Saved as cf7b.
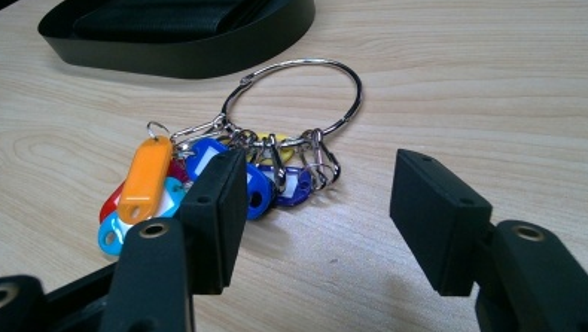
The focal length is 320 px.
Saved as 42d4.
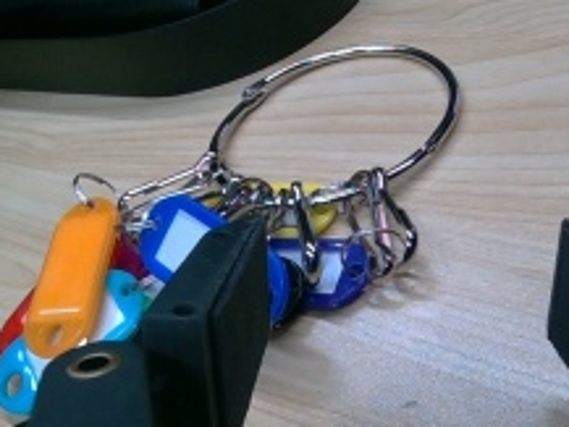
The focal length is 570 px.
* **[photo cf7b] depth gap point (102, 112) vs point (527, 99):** 7.7 centimeters
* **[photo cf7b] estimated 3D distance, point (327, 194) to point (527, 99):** 11.6 centimeters
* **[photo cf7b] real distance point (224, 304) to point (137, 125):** 14.7 centimeters
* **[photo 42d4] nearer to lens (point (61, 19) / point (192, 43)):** point (192, 43)
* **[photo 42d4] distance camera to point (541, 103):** 17.0 centimeters
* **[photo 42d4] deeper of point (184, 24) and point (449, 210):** point (184, 24)
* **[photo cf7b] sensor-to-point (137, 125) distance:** 22.1 centimeters
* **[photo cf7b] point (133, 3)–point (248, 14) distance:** 14.1 centimeters
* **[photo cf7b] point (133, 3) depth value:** 32.6 centimeters
